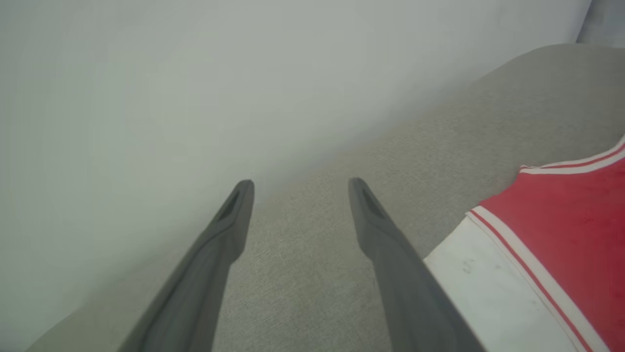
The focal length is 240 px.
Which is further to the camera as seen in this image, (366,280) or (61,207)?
(61,207)

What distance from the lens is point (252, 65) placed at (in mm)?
379

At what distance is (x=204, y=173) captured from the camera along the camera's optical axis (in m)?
0.45

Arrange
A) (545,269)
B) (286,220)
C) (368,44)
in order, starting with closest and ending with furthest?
(545,269) → (286,220) → (368,44)

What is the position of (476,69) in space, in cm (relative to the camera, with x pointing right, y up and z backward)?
(44.8, 26.9, -62.0)

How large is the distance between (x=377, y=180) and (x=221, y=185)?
312 millimetres

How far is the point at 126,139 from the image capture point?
35.9 centimetres

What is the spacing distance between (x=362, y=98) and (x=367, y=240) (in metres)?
0.47

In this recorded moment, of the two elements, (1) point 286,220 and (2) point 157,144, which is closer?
(1) point 286,220

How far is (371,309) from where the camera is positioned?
0.666 ft

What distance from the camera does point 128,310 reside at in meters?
0.28

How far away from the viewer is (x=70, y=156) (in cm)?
33.7

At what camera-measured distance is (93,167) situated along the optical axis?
14.14 inches

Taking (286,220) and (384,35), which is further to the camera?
(384,35)

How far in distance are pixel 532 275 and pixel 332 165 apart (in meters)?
0.25

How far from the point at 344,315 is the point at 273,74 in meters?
0.36

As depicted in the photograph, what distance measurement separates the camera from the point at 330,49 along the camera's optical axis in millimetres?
420

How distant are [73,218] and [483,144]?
63.9 centimetres

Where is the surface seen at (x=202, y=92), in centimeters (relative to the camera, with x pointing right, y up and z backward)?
(-16.7, 12.1, -36.9)

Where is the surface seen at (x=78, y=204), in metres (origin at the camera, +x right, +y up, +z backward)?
(-0.380, -0.058, -0.377)

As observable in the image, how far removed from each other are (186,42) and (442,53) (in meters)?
0.53

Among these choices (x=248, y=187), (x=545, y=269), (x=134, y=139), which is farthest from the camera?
(x=134, y=139)

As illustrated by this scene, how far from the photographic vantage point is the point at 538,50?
46.4cm
